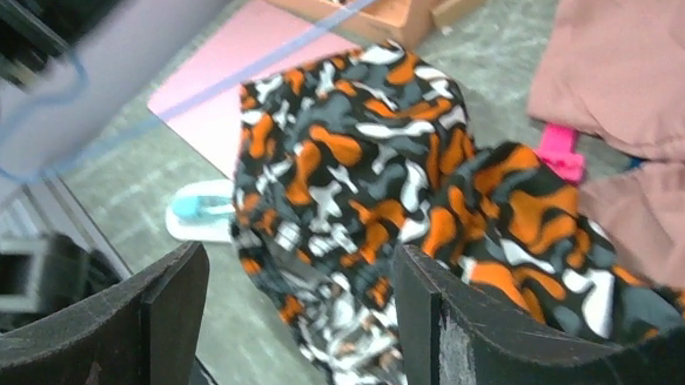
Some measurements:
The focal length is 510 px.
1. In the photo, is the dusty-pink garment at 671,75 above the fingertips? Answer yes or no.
yes
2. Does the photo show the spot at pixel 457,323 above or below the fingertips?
below
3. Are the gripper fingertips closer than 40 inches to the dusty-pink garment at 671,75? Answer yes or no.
yes
